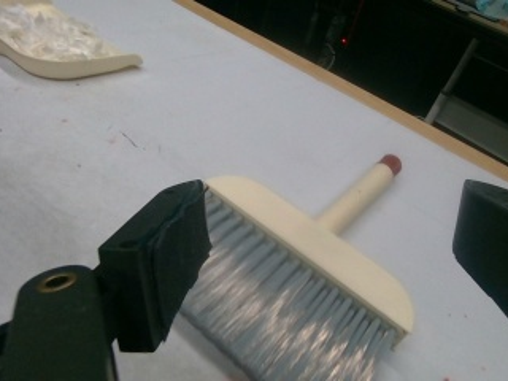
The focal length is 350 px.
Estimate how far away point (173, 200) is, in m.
0.086
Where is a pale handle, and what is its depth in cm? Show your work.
Position in the image: (338, 216)
Opposite edges: (352, 184), (371, 204)
Span in the image = sqrt((371 - 352)^2 + (204 - 184)^2) = 28 px
True span: about 2.2 cm
Distance = focal length * true span / span in the image = 350 * 2.2 / 28 = 27.5 cm
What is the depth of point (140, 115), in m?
0.311
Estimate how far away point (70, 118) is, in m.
0.281
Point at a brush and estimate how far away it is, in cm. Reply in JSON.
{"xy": [294, 304], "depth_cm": 19.2}
